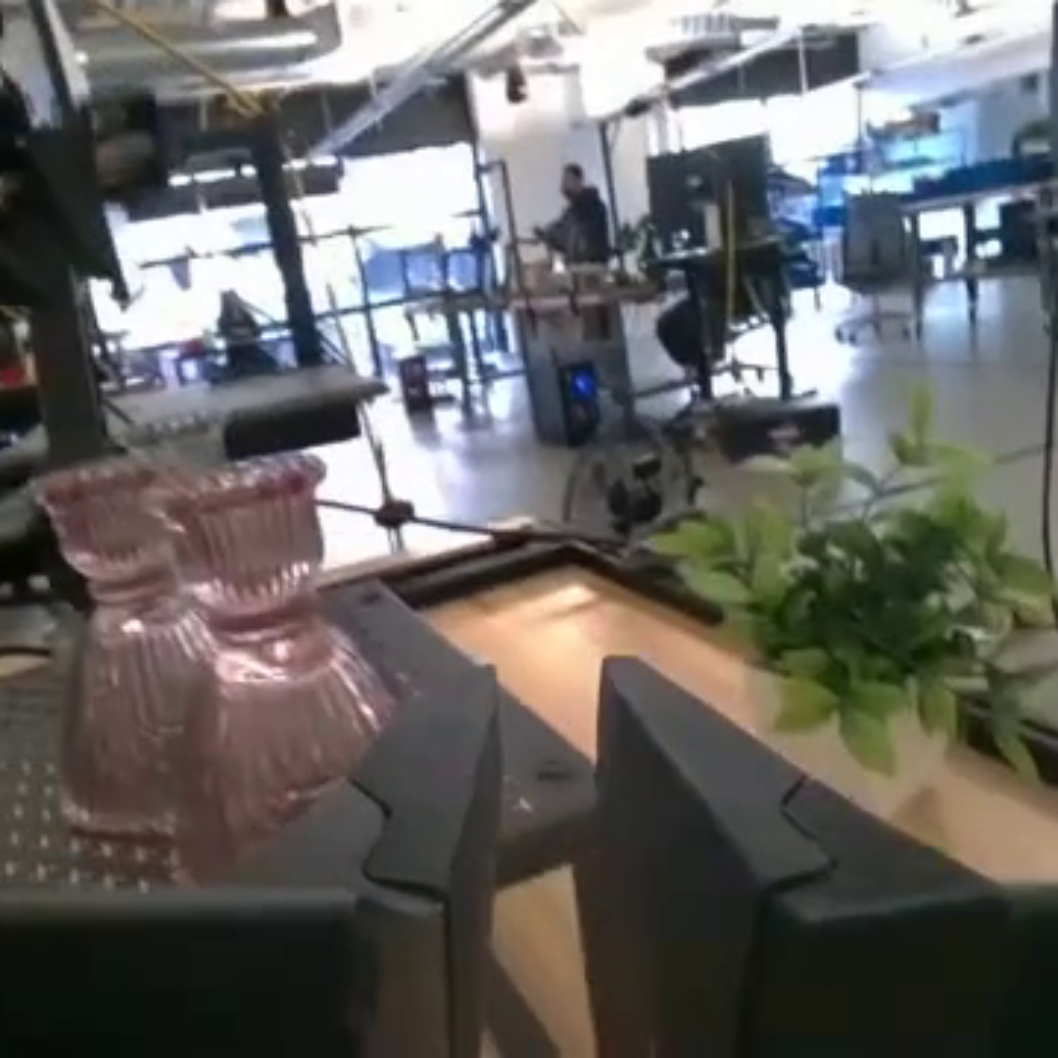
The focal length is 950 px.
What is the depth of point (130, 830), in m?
0.241
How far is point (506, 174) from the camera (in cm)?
502.2
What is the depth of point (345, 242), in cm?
503.0
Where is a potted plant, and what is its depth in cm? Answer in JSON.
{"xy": [874, 589], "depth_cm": 37.6}
